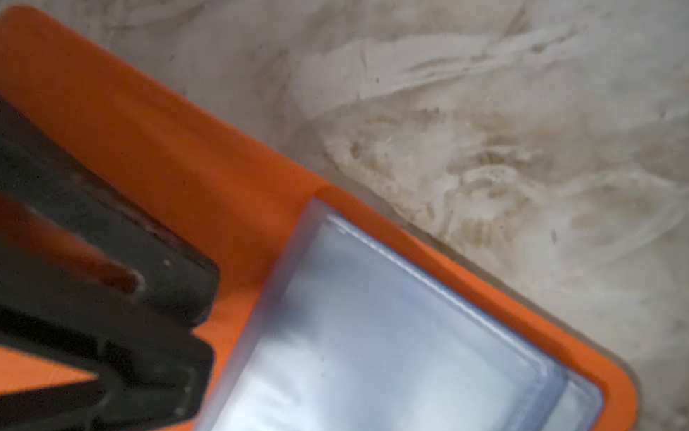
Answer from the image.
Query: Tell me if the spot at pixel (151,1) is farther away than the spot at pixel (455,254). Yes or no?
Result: yes
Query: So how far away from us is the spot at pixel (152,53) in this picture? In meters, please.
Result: 0.152
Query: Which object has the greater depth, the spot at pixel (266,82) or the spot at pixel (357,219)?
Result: spot at pixel (266,82)
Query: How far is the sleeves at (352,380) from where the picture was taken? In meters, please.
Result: 0.096
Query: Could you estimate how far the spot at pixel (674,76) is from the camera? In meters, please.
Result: 0.088
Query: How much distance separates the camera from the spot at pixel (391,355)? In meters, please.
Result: 0.094
